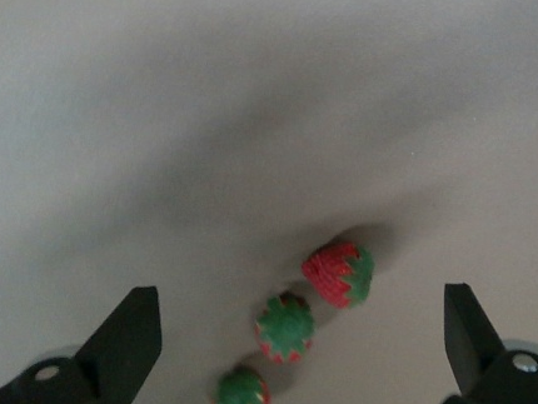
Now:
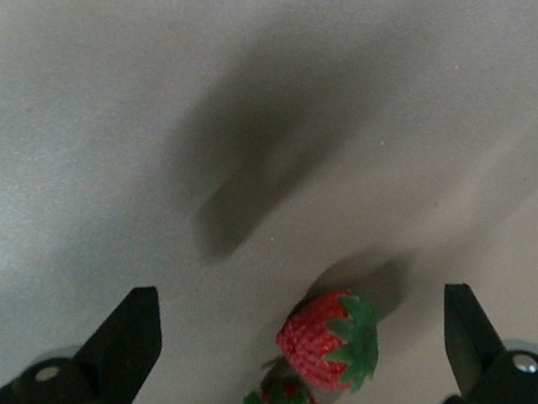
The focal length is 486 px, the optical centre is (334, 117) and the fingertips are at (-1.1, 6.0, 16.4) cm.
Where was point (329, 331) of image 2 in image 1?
[345, 262]
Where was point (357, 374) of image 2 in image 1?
[355, 296]
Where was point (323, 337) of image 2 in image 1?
[341, 265]
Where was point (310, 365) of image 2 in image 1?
[327, 282]
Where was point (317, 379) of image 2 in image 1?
[329, 292]
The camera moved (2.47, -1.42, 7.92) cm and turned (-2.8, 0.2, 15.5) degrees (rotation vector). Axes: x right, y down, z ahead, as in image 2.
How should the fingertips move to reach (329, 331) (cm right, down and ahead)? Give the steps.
In image 1: (345, 262)
Lens distortion: small
Corrected for the turn = (345, 262) rotated by (2.8, -0.2, -15.5) degrees = (378, 229)
Disparity in y = 229 - 331 = -102 px
Pixels from centre = 229 - 117 = 112 px
Depth = (focal length * move down - pixels from centre * move ahead) / disparity = (486 * (-1.42) - 112 * 7.92) / (-102) = (-690.12 - 887.04) / (-102) = -1577.16 / (-102) = 15.5 cm
Right of the camera = (x - centre x) * depth / focal length = (329 - 334) * 15.5 / 486 = -0.2 cm
Down from the camera = (y - centre y) * depth / focal length = (331 - 117) * 15.5 / 486 = 6.8 cm
Offset = (right, down, depth) - fingertips = (-0.2, 6.8, 15.5) - (-1.1, 6.0, 16.4) = (0.9, 0.8, -0.9) cm
Between the fingers? yes
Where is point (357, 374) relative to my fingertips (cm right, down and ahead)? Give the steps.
In image 1: (355, 296)
Lens distortion: small
Corrected for the turn = (355, 296) rotated by (2.8, -0.2, -15.5) degrees = (396, 258)
Disparity in y = 258 - 374 = -116 px
Pixels from centre = 258 - 117 = 141 px
Depth = (focal length * move down - pixels from centre * move ahead) / disparity = (486 * (-1.42) - 141 * 7.92) / (-116) = (-690.12 - 1116.72) / (-116) = -1806.84 / (-116) = 15.6 cm
Right of the camera: about 0.7 cm
Down from the camera: about 8.4 cm
Offset = (right, down, depth) - fingertips = (0.7, 8.4, 15.6) - (-1.1, 6.0, 16.4) = (1.8, 2.4, -0.8) cm
Between the fingers? no
